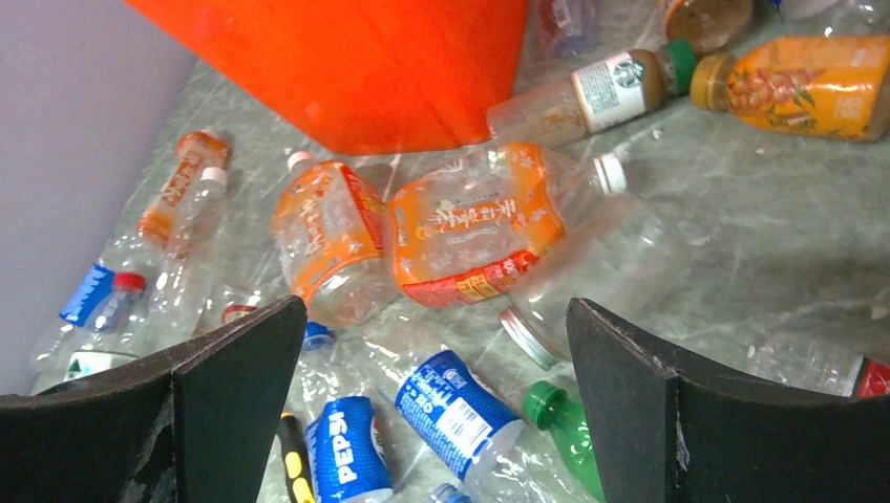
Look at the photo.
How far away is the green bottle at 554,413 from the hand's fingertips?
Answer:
201 millimeters
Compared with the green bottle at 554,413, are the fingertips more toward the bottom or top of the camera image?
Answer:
top
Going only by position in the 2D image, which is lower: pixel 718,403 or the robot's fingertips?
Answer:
pixel 718,403
